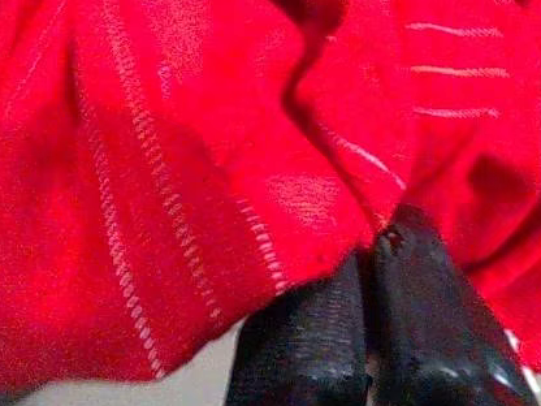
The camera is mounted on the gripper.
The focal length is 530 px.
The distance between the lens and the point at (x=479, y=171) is 0.095 m.
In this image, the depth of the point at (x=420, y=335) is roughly 0.061 m.
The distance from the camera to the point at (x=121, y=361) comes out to 0.071 m.
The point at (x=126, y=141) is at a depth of 0.078 m.
